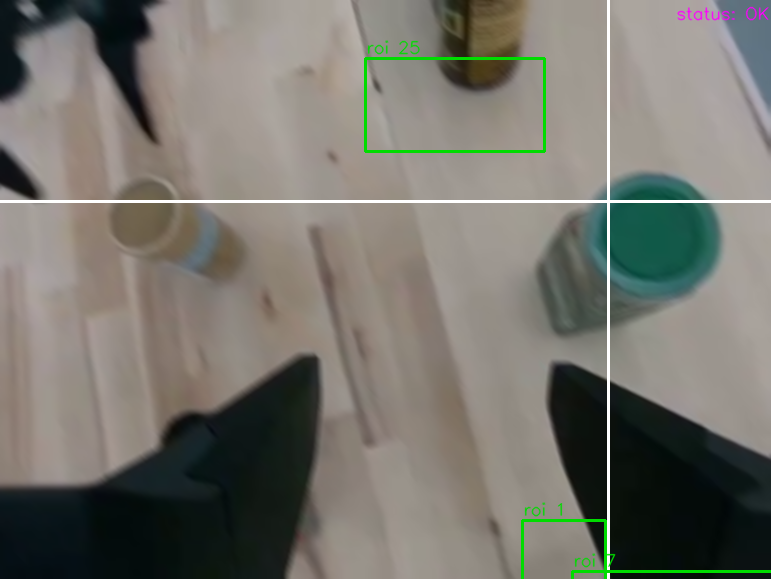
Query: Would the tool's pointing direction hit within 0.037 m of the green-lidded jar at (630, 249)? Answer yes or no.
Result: no
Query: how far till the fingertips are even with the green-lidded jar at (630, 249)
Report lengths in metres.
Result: approx. 0.076 m
